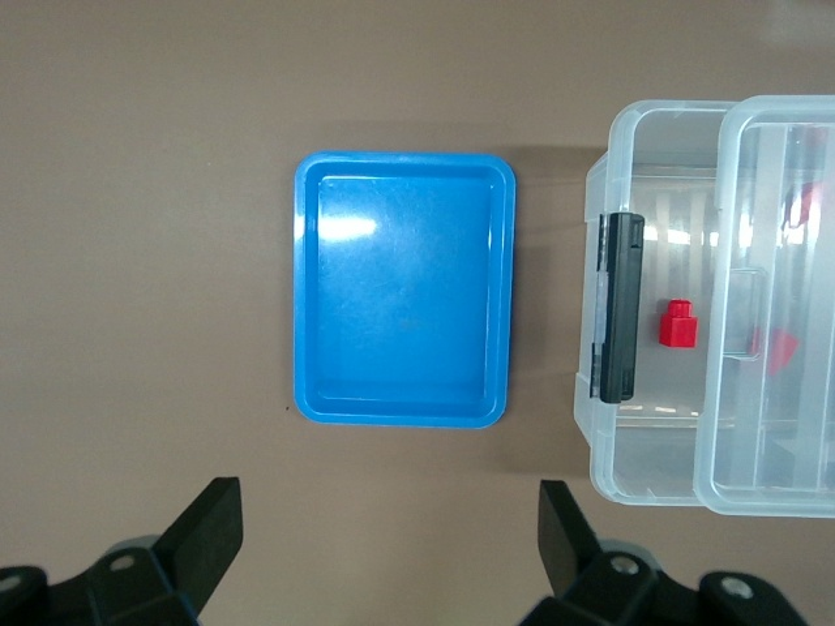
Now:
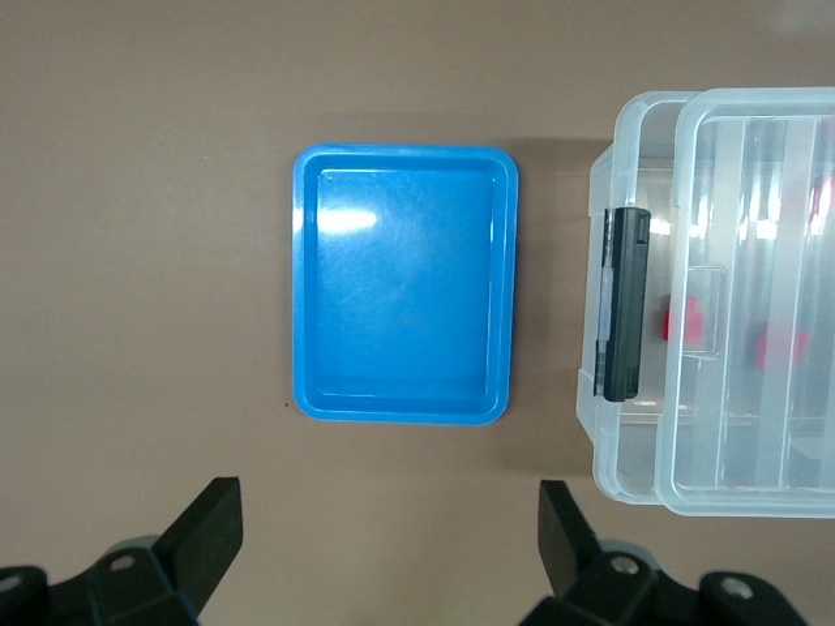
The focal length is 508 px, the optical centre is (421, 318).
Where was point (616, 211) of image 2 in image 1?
[611, 217]
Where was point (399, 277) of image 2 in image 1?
[399, 281]
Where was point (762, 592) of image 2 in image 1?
on the gripper
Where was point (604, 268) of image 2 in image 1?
[600, 272]
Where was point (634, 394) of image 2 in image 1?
[630, 396]
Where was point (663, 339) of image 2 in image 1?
[659, 343]
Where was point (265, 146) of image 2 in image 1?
[267, 154]
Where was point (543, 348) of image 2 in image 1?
[540, 352]
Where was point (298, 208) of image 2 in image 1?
[299, 214]
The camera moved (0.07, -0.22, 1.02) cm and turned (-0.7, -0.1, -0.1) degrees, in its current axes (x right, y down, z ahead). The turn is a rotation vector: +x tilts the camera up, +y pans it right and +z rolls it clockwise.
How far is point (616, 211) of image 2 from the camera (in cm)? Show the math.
Match in image 1: (611, 217)
Lens distortion: small
Without the rotation = (611, 217) rotated by (0.7, 0.1, 0.1) degrees = (613, 211)
Shift in x = 613 − 616 = -3 px, too small to triangulate
Estimated depth ≈ 45.6 cm
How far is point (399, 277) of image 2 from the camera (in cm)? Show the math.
Match in image 1: (399, 281)
Lens distortion: small
Without the rotation = (399, 281) rotated by (0.7, 0.1, 0.1) degrees = (400, 275)
Shift in y = 275 − 277 = -2 px, too small to triangulate
Estimated depth ≈ 63.2 cm
